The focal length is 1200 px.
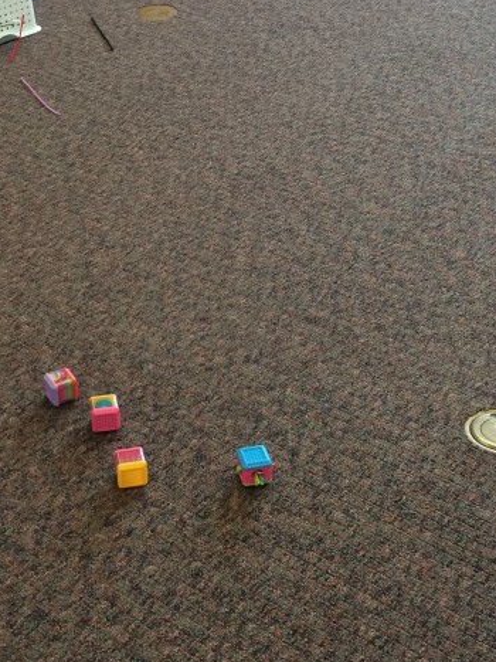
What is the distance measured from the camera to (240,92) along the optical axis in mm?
3001

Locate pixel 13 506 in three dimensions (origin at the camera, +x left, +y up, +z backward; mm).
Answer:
(355, -265, -1820)

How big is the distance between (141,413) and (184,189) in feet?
2.46

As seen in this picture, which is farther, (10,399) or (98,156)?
(98,156)

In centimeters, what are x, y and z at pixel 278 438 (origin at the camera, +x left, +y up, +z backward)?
(-5, -17, -195)

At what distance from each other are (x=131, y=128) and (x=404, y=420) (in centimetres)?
117

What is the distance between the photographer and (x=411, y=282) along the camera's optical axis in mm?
2314

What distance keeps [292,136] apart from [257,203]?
1.05ft

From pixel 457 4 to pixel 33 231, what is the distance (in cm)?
165

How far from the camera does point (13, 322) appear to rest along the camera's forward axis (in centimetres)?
219

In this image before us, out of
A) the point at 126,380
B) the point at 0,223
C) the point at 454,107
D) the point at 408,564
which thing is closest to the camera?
the point at 408,564

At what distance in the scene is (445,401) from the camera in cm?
203

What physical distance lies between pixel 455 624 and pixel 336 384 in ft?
1.68

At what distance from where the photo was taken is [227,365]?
2.10 meters

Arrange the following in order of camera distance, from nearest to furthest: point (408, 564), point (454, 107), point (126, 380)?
point (408, 564) → point (126, 380) → point (454, 107)

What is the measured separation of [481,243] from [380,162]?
14.8 inches

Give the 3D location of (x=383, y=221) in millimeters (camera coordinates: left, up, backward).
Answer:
(-276, 226, -2494)

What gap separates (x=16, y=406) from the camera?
2000 mm

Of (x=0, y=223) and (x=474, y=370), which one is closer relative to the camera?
(x=474, y=370)

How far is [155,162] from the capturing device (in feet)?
8.84

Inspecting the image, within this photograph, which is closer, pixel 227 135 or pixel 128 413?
pixel 128 413

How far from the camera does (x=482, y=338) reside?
2.17 metres

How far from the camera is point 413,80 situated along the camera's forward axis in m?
3.06
